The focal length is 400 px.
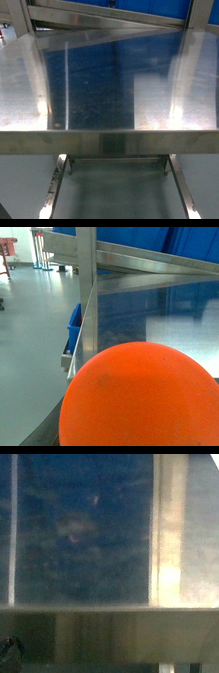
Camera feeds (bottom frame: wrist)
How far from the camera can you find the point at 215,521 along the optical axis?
0.291m

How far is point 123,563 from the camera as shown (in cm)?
24.5

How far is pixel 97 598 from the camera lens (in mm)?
216

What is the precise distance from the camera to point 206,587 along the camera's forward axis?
21.7 cm
